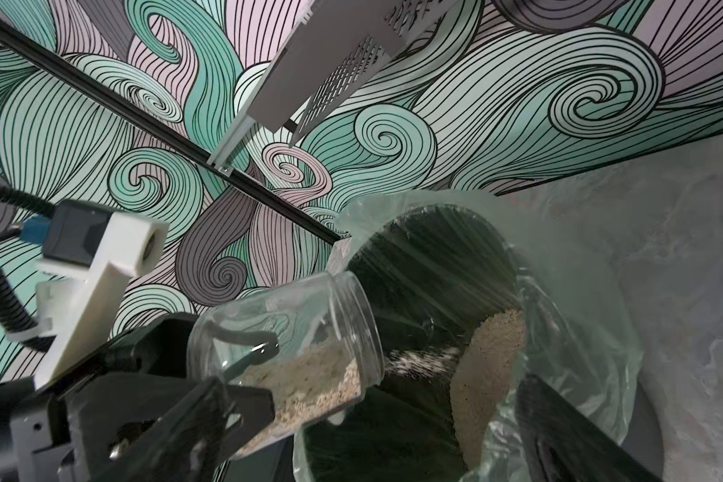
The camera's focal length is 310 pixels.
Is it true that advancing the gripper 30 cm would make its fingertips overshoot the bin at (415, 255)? Yes
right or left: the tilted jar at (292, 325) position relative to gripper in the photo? Left
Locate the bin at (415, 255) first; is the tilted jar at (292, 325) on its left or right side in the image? Left
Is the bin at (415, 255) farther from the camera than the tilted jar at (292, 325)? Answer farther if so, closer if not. Farther
